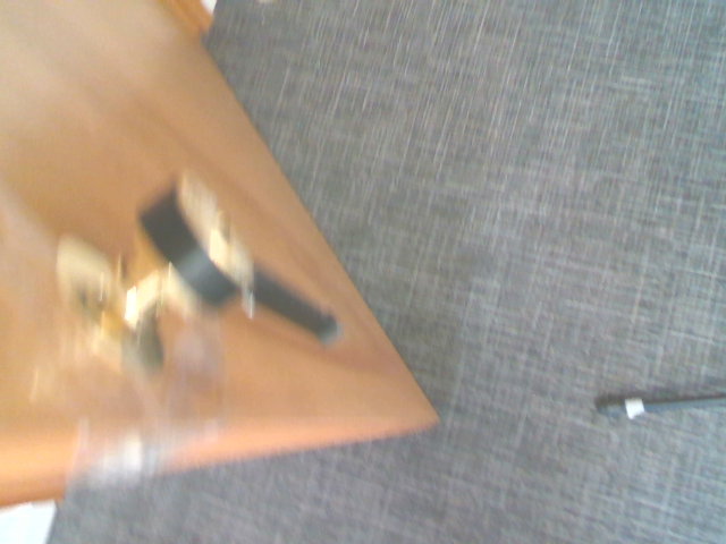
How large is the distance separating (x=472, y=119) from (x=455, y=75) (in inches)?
3.76

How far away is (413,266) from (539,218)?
235 millimetres

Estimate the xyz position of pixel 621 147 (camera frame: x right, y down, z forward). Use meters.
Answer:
(0.448, -0.219, 1.201)

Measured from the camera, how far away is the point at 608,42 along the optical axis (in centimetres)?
124.6

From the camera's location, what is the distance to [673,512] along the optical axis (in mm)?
1066

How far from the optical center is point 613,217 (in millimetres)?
1178

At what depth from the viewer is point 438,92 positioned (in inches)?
50.73

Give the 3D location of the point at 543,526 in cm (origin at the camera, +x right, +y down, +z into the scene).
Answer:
(28.7, 40.1, 109.7)

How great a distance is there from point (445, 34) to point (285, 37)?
31.7 centimetres

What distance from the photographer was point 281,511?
3.868 ft

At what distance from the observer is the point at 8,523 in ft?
3.933

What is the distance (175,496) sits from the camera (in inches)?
48.03

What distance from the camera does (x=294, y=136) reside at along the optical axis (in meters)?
1.325

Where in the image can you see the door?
(102, 137)

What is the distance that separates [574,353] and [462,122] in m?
0.459
